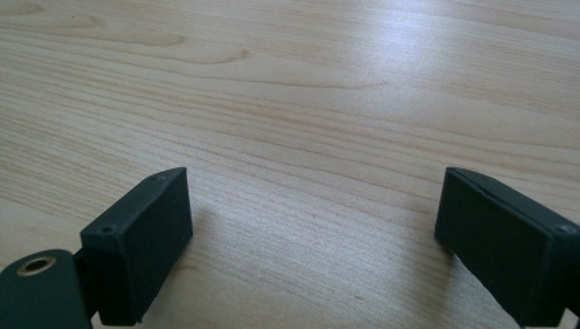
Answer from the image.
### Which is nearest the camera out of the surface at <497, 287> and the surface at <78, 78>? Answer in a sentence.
The closer one is the surface at <497, 287>.

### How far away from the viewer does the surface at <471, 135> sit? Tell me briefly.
About 4.8 inches.

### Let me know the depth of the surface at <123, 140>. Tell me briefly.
Around 4.7 inches.

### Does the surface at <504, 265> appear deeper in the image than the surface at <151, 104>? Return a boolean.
False

